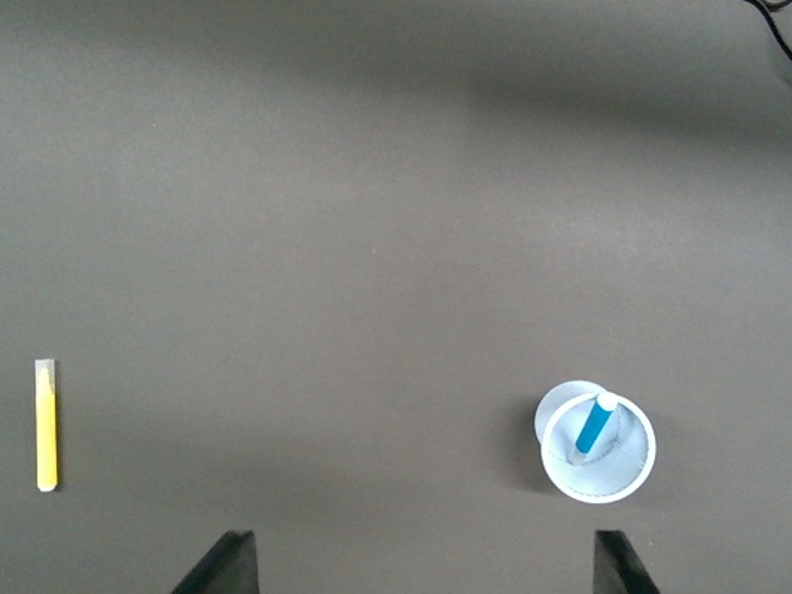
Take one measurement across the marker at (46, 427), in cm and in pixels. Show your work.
True span ≈ 13.3 cm
Edge pixels: (46, 359), (46, 492)
Span in pixels = 492 - 359 = 133 px
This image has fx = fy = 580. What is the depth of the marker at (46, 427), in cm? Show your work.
Distance from the camera = focal length * true span / span in pixels = 580 * 13.3 / 133 = 58.0 cm
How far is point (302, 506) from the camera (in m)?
0.568
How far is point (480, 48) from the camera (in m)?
0.526
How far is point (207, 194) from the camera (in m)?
0.545
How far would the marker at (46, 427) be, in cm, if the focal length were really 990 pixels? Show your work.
Distance from the camera = focal length * true span / span in pixels = 990 * 13.3 / 133 = 99.0 cm
